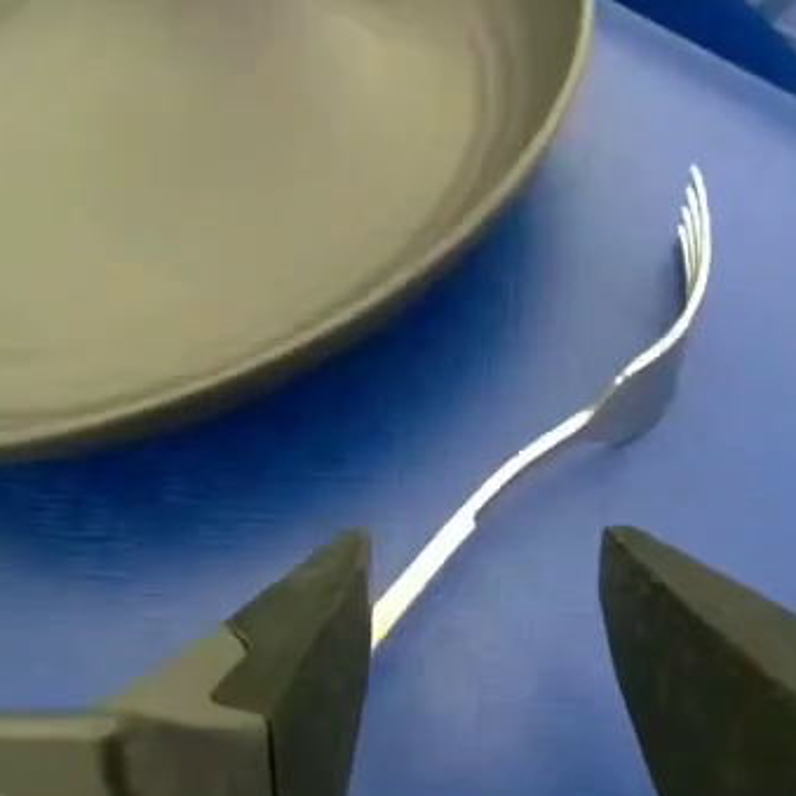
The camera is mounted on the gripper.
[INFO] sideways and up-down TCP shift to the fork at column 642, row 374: Right by 4 cm and up by 1 cm
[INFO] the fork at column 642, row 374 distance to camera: 16 cm
